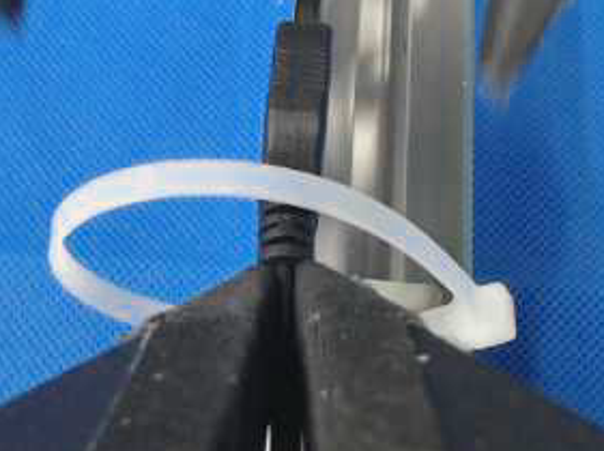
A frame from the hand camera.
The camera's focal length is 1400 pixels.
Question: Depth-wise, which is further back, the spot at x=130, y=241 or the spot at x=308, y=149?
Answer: The spot at x=130, y=241.

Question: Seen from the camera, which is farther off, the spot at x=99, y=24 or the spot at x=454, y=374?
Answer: The spot at x=99, y=24.

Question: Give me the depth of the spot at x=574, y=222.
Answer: Around 245 millimeters.

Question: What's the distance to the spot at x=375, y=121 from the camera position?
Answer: Around 227 millimeters.

